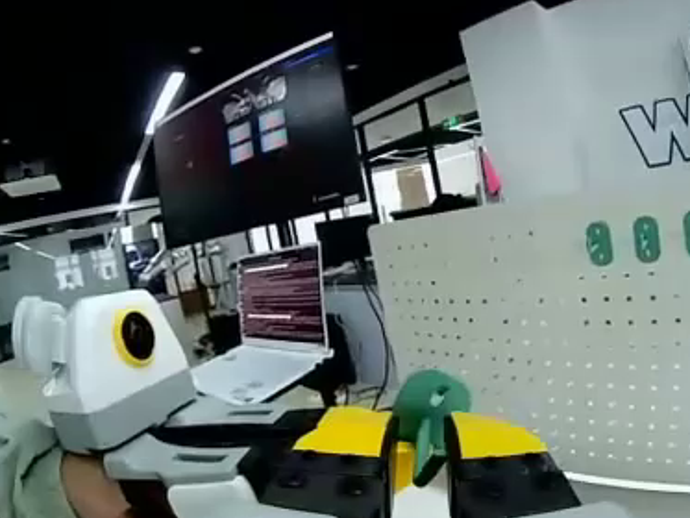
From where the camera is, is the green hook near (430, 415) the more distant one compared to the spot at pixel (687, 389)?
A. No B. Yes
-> A
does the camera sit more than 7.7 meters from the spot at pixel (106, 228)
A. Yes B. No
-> B
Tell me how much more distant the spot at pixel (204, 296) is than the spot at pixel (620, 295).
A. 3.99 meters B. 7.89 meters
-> A
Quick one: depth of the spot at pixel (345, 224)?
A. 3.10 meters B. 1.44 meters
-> A
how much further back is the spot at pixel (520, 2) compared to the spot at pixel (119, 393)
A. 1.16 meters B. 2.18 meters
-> B
